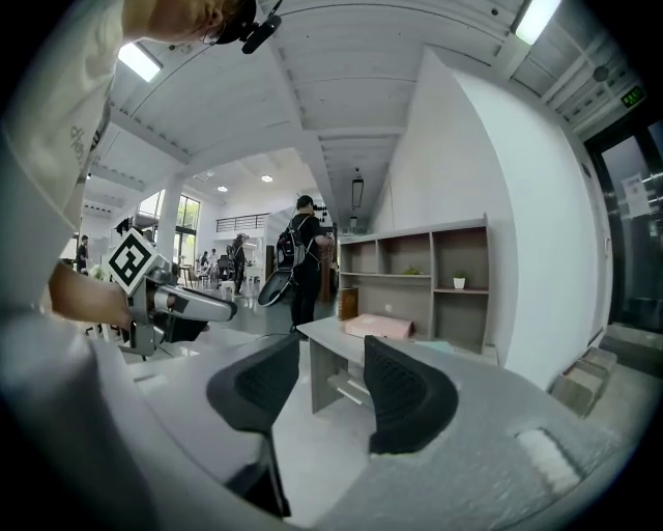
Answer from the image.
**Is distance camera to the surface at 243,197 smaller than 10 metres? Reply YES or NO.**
YES.

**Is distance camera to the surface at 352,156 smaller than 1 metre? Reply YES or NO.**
NO.

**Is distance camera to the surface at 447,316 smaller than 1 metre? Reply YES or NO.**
YES.

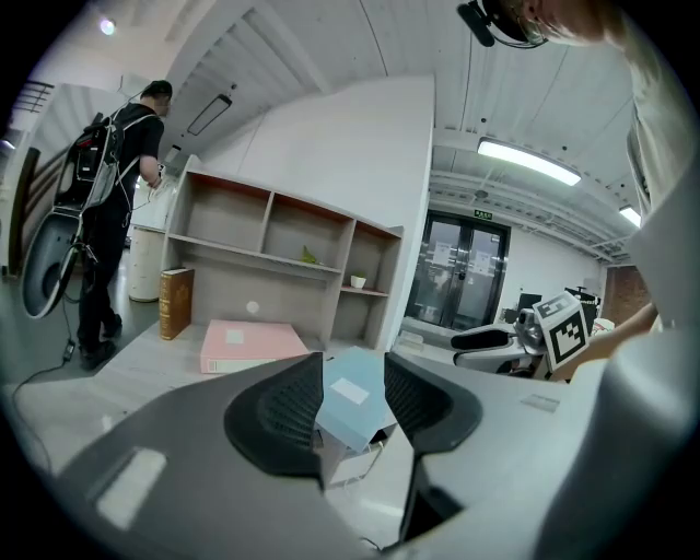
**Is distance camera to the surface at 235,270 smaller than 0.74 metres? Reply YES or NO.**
YES.

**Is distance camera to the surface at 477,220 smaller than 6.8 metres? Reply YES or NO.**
YES.

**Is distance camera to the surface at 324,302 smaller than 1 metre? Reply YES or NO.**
YES.

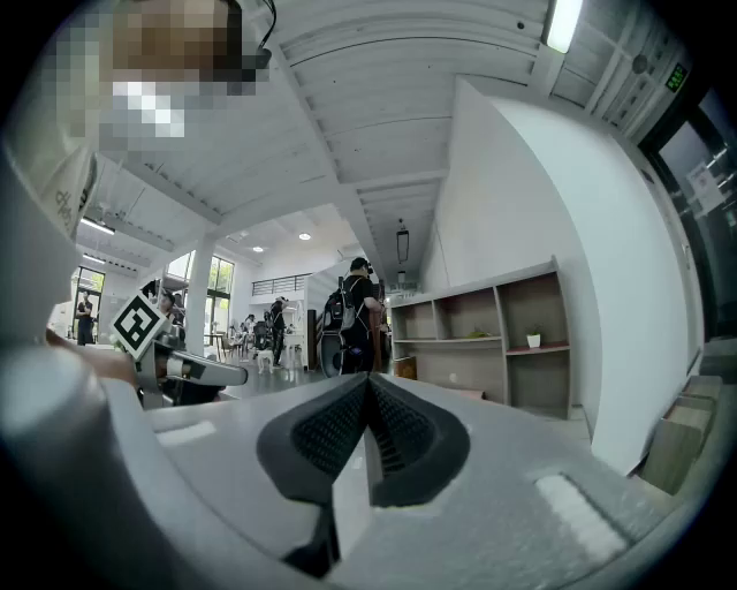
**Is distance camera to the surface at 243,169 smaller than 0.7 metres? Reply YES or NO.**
NO.

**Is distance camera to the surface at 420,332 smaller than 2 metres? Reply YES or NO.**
YES.

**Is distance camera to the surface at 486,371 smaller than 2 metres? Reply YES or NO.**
YES.

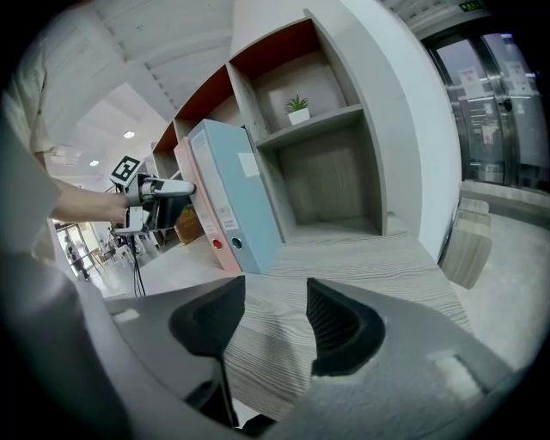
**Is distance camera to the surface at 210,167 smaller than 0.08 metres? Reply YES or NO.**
NO.

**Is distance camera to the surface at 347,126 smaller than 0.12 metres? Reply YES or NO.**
NO.

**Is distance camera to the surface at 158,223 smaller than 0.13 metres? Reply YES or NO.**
NO.

